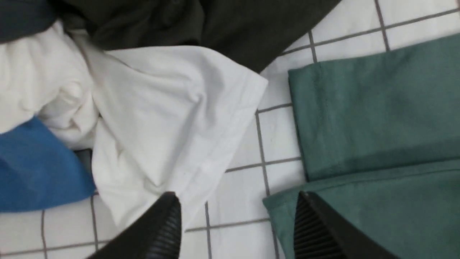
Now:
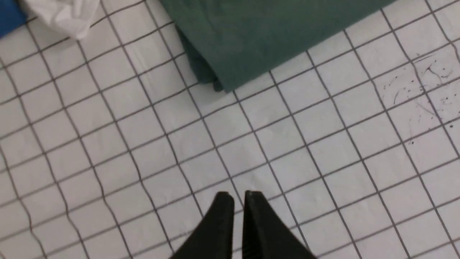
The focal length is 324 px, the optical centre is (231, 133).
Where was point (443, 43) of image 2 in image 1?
out of view
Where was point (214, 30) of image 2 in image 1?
out of view
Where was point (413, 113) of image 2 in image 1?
out of view
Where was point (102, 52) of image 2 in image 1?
out of view
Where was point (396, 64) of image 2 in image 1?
out of view
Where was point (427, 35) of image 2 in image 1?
out of view
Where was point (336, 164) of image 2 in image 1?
out of view
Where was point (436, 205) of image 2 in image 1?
out of view
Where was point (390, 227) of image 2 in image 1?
out of view
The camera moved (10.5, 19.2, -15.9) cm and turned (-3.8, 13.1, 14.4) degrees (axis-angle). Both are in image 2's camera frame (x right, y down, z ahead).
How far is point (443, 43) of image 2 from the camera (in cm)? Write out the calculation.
In image 1: out of view, so can't triangulate
Depth ≈ 37.1 cm
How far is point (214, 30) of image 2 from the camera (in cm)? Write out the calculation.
In image 1: out of view, so can't triangulate
Depth ≈ 38.0 cm
